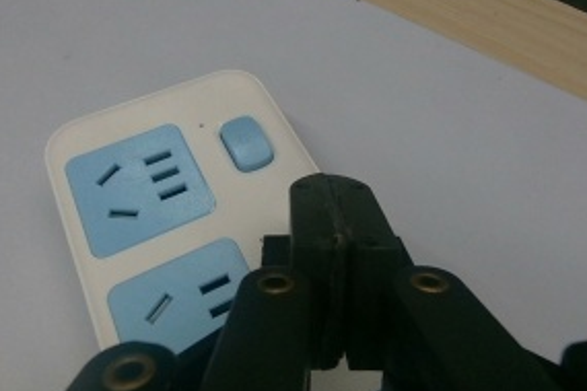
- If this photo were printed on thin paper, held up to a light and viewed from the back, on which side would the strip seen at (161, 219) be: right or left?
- right
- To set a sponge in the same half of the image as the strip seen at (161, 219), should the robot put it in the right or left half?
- left
